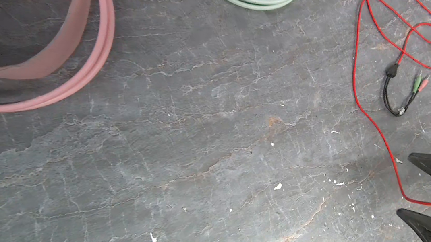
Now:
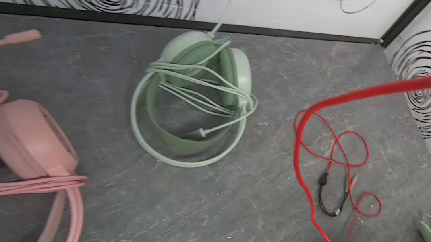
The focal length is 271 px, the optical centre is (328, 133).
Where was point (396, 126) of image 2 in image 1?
out of view
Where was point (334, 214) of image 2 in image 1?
[398, 114]
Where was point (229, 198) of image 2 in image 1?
[286, 60]
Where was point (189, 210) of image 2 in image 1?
[239, 59]
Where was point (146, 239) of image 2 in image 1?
[188, 78]
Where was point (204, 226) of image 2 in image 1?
[255, 84]
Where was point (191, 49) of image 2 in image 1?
out of view
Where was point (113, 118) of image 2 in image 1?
out of view
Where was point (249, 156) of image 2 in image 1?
[312, 17]
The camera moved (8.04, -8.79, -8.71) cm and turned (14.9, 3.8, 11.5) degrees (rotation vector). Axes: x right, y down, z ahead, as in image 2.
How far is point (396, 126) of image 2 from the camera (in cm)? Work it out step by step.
Same point in image 1: out of view, so can't triangulate
Estimated depth ≈ 79.4 cm
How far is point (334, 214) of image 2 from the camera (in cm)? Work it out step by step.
Same point in image 1: (398, 114)
Lens distortion: small, but non-square pixels can throw off triangulation
Estimated depth ≈ 57.0 cm
